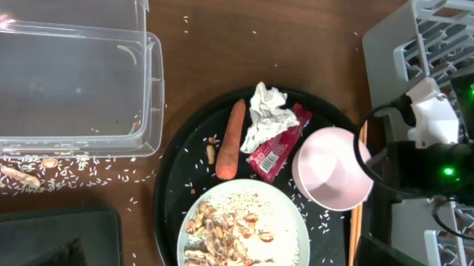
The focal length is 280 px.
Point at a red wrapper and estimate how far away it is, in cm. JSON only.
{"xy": [267, 159], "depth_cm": 41.7}
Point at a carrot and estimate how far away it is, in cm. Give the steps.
Location: (228, 153)
Opposite edges: (224, 179), (235, 103)
Size in pixels = sqrt((235 - 224)**2 + (179 - 103)**2) = 77 px
True size ~ 11.7 cm
Depth = focal length * true size / size in pixels = 280 * 11.7 / 77 = 42.5 cm
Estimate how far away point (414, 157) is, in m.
0.308
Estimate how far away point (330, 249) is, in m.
0.421
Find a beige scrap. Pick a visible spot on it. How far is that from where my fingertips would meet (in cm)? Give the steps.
Where the fingertips would meet: at (220, 251), depth ~ 9.5 cm
Beige scrap: at (26, 179), depth ~ 35.2 cm
Forward = object depth - fingertip depth = 35.2 - 9.5 = 25.7 cm
Right of the fingertips ~ -25.1 cm
Down from the fingertips ~ -0.1 cm
Distance = sqrt(forward**2 + right**2 + down**2) = sqrt(25.7**2 + (-25.1)**2 + (-0.1)**2) = 35.9 cm
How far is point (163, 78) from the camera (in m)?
0.415
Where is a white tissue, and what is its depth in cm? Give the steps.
Location: (274, 119)
Opposite edges: (251, 117), (295, 126)
Size in pixels = sqrt((295 - 251)**2 + (126 - 117)**2) = 45 px
True size ~ 6.7 cm
Depth = focal length * true size / size in pixels = 280 * 6.7 / 45 = 41.7 cm
